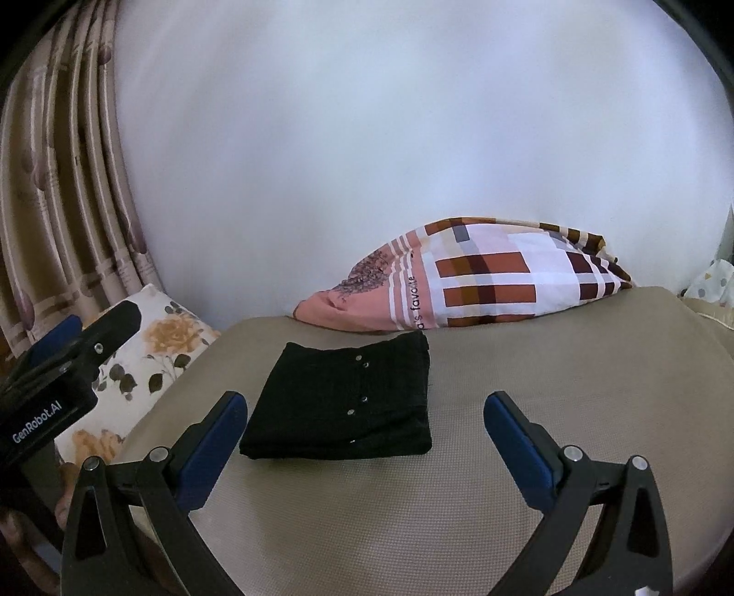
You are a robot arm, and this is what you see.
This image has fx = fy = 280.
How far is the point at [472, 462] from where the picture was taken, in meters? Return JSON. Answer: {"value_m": 0.273}
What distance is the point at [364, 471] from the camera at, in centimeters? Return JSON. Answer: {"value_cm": 29.8}
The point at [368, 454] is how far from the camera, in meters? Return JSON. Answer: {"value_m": 0.306}
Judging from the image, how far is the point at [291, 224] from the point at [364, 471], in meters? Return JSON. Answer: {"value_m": 0.622}
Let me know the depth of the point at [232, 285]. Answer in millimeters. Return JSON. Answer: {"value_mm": 871}
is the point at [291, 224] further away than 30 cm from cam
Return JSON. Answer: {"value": true}
